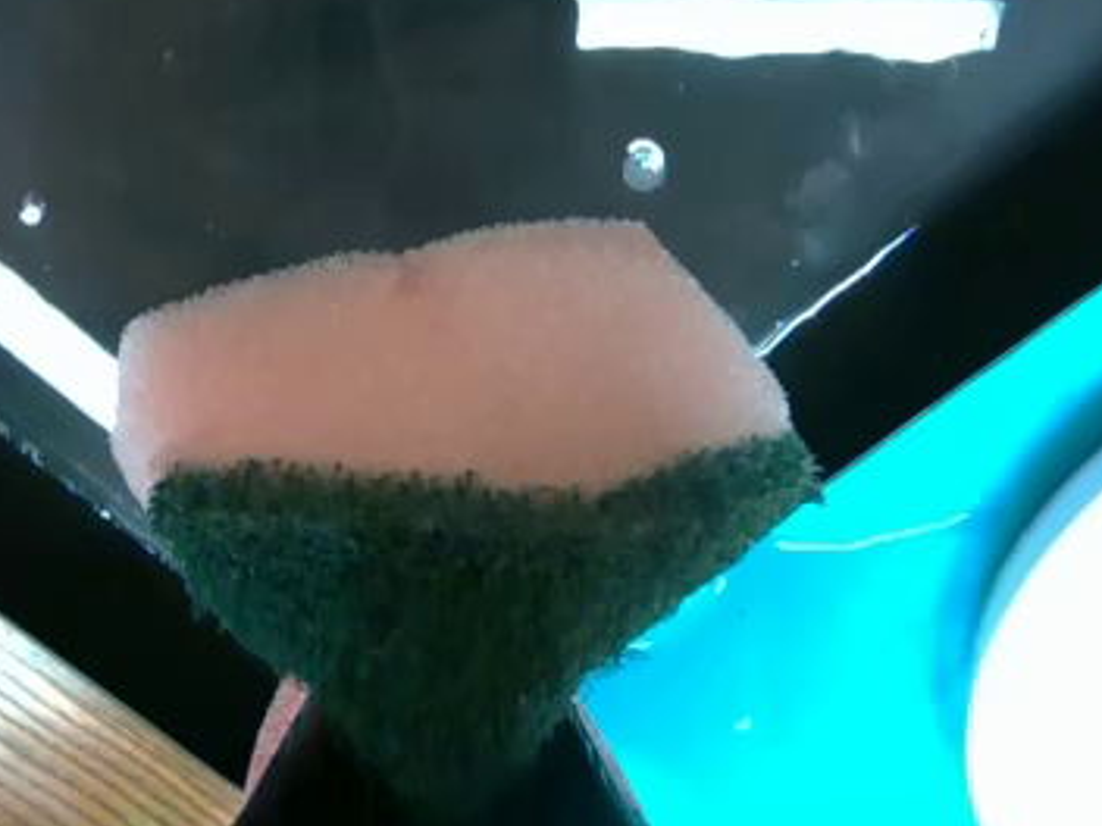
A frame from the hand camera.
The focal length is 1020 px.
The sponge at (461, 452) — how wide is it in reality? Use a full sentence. Side to side, the width of the sponge at (461, 452) is about 4.7 cm.
